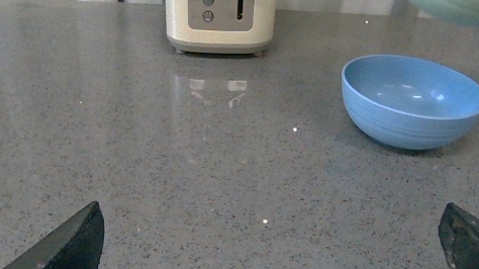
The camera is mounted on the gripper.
Operator: How far past the fingertips, in the pointing direction, is the blue bowl at [413, 103]? Roughly is fine. Spell it out.
Robot: Thirty-three centimetres.
Operator: The blue bowl at [413, 103], relative to the gripper: left side or right side?
Robot: Right.
